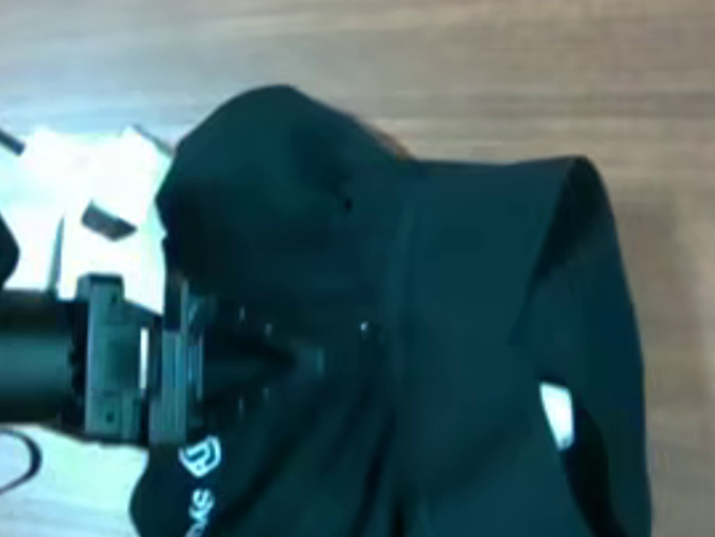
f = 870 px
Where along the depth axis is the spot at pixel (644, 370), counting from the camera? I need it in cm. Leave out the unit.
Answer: 39.7
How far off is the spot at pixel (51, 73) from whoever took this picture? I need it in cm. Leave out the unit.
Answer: 53.1
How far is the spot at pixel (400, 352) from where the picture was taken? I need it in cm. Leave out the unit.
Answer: 40.3
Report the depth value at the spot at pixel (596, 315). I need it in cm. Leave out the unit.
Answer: 38.1
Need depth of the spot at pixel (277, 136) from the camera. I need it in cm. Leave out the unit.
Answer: 43.2
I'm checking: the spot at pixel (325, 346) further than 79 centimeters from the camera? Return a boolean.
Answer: False
